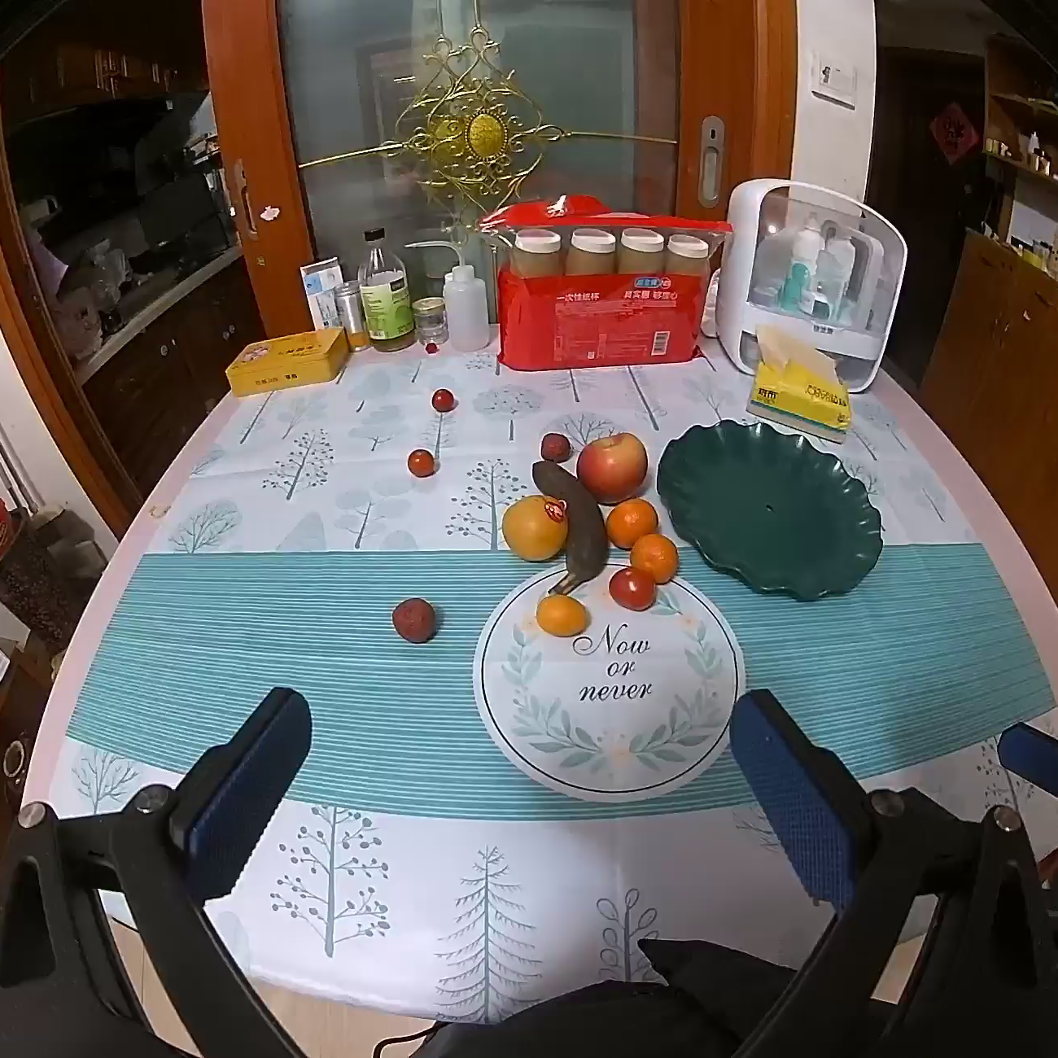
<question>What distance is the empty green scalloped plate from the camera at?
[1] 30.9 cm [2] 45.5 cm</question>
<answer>[2] 45.5 cm</answer>
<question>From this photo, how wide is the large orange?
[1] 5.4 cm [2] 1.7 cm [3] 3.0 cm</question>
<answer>[1] 5.4 cm</answer>
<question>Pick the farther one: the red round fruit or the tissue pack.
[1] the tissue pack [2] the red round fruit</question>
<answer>[1] the tissue pack</answer>
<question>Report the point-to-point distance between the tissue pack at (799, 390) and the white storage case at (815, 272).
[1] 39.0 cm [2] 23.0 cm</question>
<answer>[2] 23.0 cm</answer>
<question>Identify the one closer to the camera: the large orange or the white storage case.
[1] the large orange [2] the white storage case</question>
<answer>[1] the large orange</answer>
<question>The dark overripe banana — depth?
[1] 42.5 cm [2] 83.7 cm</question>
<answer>[1] 42.5 cm</answer>
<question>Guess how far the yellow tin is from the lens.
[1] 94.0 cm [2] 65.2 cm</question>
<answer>[2] 65.2 cm</answer>
